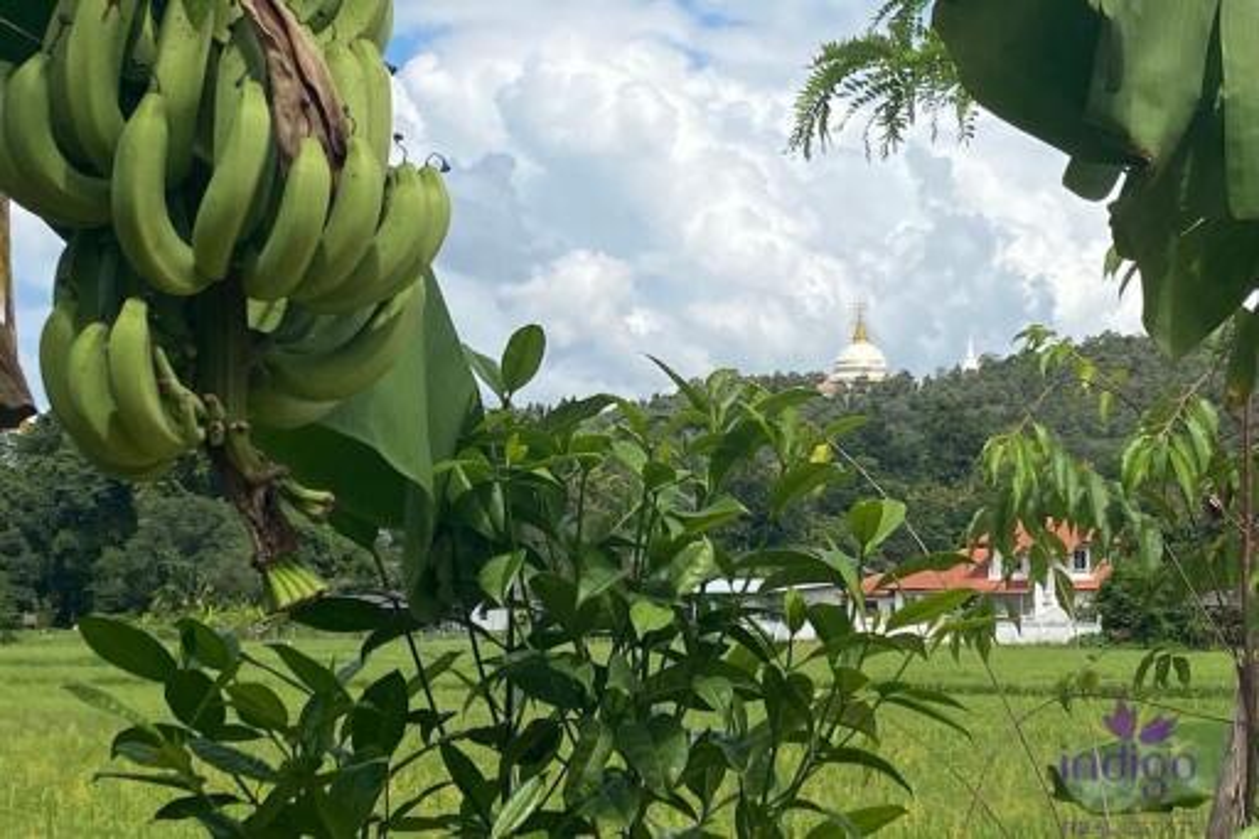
If I'm looking through this camera, how far away is the green banana @ <151, 202> (feet)? Just the number. 6.6
The green banana @ <151, 202> less wide than 0.063 ft? Answer yes or no. No
i need the depth for the banana leaf @ <389, 431>
[feet] Just the number. 7.9
Could you work out the distance between the banana bunch @ <114, 370> and the banana leaf @ <389, 431> (feet)? Just the number. 1.5
